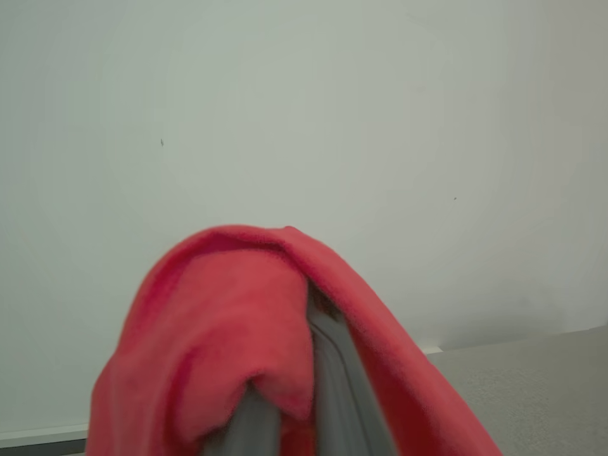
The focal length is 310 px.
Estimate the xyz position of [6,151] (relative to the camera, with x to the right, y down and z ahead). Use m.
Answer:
(-0.387, -0.100, 0.395)

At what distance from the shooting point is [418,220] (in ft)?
1.908

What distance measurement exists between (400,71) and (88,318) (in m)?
0.629

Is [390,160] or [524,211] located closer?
[390,160]

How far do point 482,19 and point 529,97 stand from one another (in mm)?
166

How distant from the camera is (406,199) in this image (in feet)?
1.849

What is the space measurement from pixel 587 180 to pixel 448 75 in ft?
1.385

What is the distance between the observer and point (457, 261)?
0.635 meters

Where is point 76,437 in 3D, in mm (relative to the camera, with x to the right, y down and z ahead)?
(-423, 387, 526)

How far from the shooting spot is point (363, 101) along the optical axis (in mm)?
493

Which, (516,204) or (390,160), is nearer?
(390,160)

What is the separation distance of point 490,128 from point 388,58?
232mm

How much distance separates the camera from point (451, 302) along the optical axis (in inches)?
26.31

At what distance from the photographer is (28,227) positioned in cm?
42.5

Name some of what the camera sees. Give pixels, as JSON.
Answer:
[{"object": "red garment", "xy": [216, 330]}]

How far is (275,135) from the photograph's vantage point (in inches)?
18.74

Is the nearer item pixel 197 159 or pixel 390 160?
pixel 197 159

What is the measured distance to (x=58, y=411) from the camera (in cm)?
51.6
